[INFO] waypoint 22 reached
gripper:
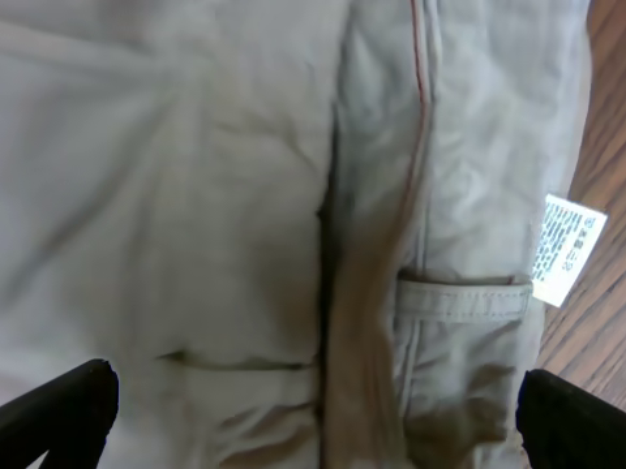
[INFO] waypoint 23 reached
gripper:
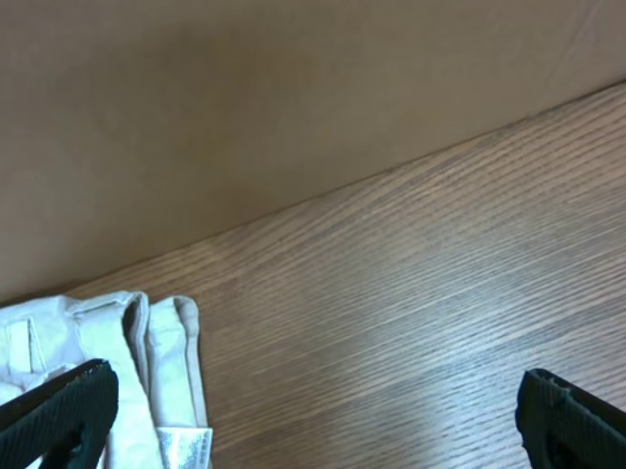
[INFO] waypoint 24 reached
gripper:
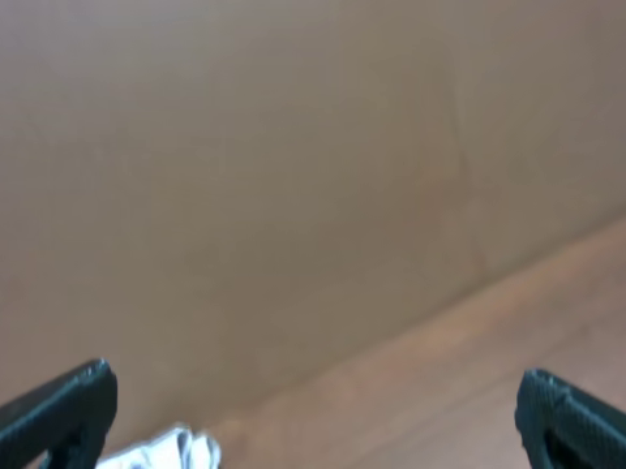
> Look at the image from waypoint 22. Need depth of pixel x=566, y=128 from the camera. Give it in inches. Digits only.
6.3
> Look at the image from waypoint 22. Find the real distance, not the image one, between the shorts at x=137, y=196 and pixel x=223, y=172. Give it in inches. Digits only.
1.5
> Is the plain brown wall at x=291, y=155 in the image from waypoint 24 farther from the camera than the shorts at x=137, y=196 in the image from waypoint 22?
yes
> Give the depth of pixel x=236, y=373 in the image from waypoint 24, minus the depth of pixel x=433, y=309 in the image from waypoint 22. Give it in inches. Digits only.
16.8
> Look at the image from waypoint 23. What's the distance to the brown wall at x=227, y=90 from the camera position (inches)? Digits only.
8.7
